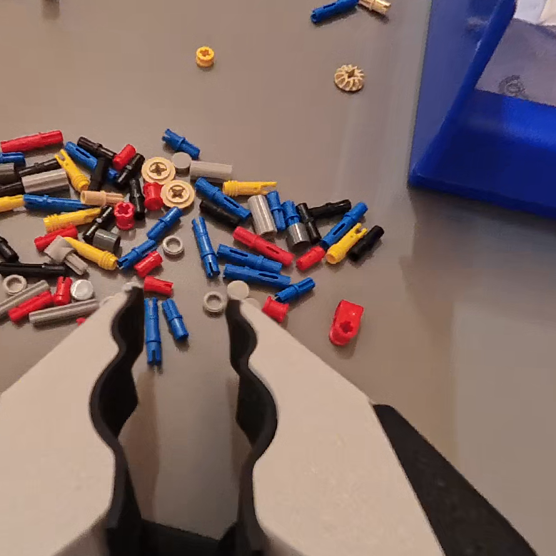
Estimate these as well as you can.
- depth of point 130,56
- Around 227 mm
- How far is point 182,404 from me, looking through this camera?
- Around 158 mm
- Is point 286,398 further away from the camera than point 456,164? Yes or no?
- No
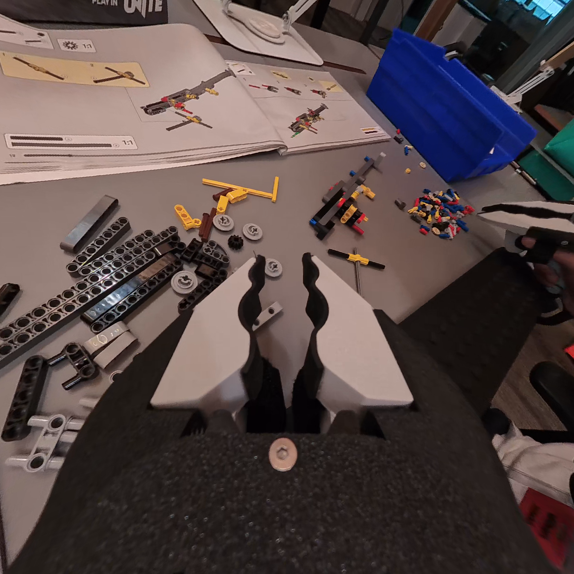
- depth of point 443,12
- Around 3007 mm
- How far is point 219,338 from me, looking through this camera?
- Around 82 mm
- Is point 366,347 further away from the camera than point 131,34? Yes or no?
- No
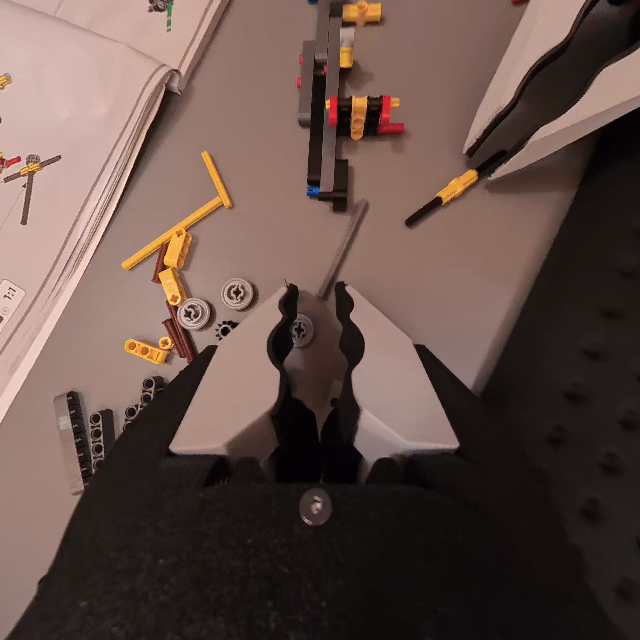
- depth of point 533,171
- Around 156 mm
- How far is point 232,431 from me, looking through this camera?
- Around 67 mm
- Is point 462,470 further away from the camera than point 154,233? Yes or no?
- No
